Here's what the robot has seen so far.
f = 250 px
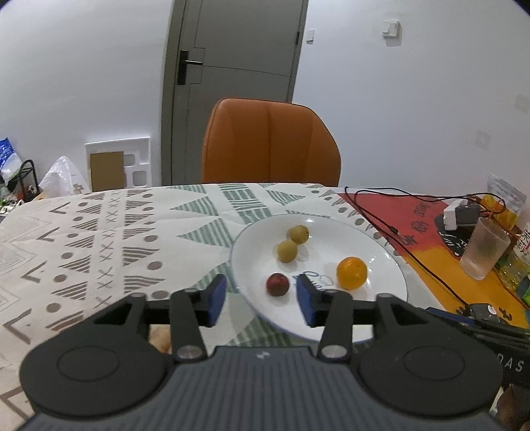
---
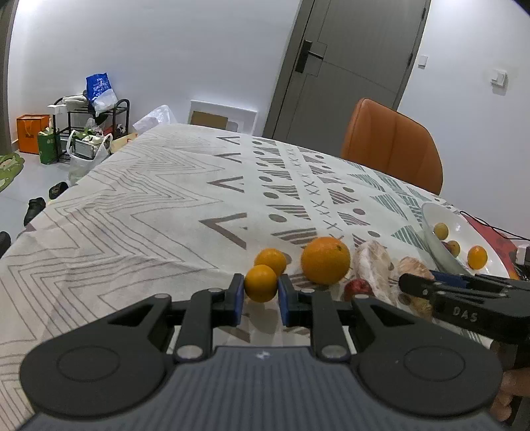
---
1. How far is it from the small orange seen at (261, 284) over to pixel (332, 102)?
164.6 cm.
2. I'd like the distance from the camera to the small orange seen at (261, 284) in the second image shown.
14.2 cm.
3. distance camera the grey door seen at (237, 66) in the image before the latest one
135.2 cm.
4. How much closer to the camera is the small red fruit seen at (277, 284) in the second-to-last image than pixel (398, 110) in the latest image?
121.3 cm.
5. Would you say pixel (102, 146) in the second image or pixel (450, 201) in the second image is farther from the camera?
Pixel (102, 146) in the second image.
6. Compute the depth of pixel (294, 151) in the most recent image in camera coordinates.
44.6 cm.
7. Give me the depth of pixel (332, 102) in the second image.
147.9 cm.
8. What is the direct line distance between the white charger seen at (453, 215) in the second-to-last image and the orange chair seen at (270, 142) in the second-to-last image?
57.0 cm.
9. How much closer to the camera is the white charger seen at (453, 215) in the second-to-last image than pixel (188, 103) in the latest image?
100.9 cm.
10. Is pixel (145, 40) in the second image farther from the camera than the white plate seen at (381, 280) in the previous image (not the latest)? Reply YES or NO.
YES.
